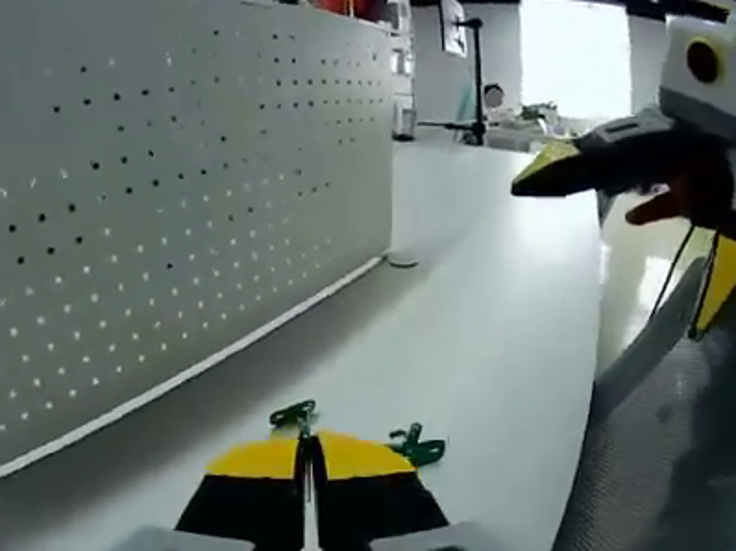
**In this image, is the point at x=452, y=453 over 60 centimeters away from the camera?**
No.

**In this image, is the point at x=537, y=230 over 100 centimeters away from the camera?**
No.

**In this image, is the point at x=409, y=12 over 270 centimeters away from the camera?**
Yes.

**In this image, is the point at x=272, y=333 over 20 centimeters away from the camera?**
Yes.

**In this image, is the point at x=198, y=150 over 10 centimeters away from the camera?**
Yes.

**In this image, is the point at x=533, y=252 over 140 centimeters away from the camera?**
No.

